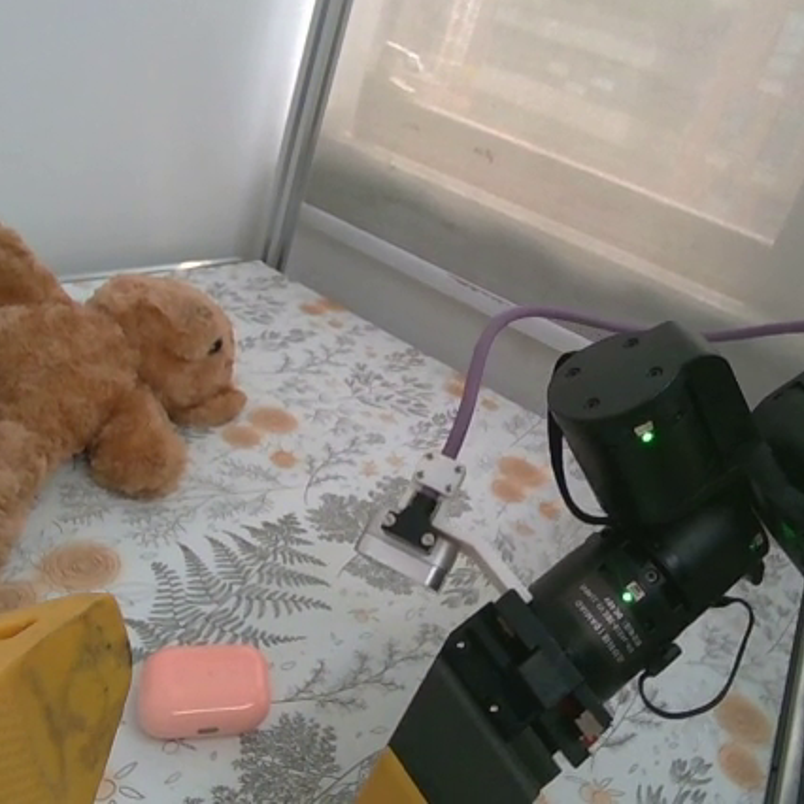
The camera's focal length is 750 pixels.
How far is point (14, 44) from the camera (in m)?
0.640
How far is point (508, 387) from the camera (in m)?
0.917
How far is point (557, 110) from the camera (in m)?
0.839
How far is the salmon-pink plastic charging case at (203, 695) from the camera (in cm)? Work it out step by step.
Physical size: about 4.1 cm
Opposite edges: (203, 646), (203, 737)
Size in the image = 737 - 646 = 91 px
Depth = focal length * physical size / size in the image = 750 * 4.1 / 91 = 33.8 cm
